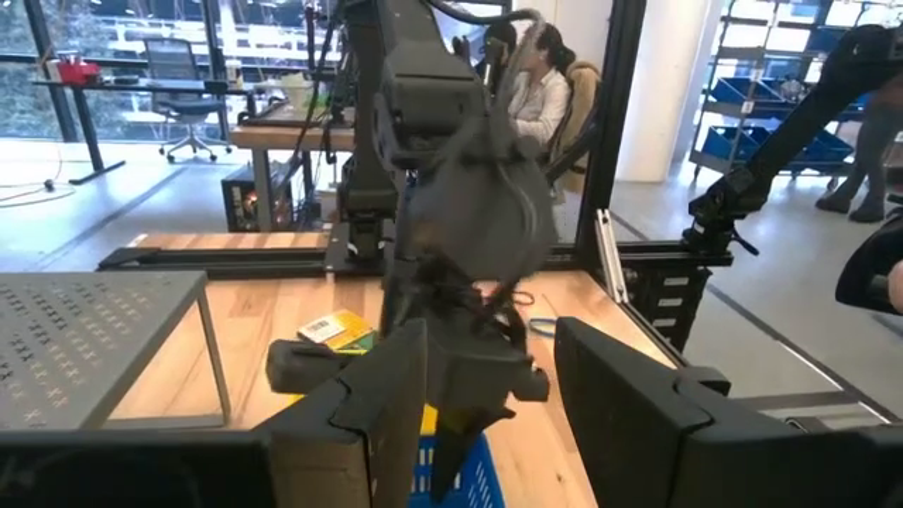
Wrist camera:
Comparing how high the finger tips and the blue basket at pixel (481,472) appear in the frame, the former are higher.
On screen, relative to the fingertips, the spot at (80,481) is lower.
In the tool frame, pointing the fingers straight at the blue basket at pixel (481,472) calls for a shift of 0.9 centimeters right and 20.7 centimeters down.
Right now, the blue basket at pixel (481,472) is 26.4 centimeters from the gripper tips.
